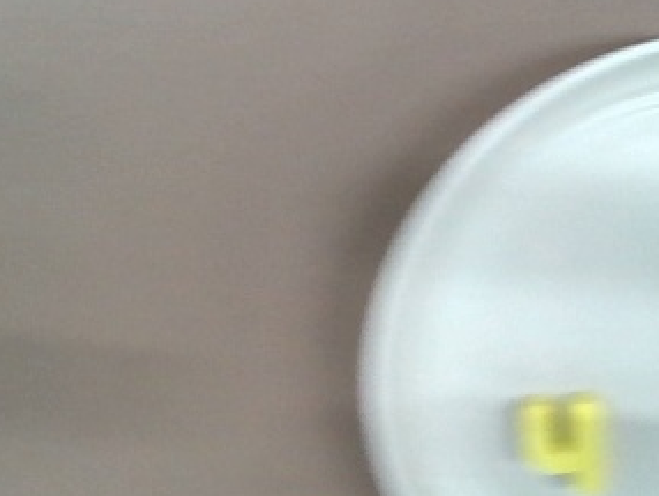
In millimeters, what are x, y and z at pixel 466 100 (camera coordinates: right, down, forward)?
(40, -43, 258)

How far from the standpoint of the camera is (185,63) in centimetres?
26.5

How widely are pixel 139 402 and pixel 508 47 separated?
16.1 cm

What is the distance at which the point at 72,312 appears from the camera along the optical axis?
0.290 metres

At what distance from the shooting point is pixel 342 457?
292 millimetres

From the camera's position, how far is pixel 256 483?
0.298 meters

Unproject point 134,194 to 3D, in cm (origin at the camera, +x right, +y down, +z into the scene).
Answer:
(-5.9, -1.6, 27.7)

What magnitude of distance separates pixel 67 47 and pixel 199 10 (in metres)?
0.041

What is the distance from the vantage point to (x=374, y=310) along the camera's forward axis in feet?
0.912

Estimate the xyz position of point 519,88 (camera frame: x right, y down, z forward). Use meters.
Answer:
(0.055, -0.046, 0.256)

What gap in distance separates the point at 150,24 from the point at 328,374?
0.391 feet

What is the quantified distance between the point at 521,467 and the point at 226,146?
0.136 metres

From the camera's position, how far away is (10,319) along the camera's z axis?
0.292 meters

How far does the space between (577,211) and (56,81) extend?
159mm

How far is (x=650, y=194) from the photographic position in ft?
0.836

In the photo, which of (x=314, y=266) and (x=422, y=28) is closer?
(x=422, y=28)

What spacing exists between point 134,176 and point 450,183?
0.099m

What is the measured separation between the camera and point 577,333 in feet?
0.879

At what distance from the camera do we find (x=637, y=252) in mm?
260
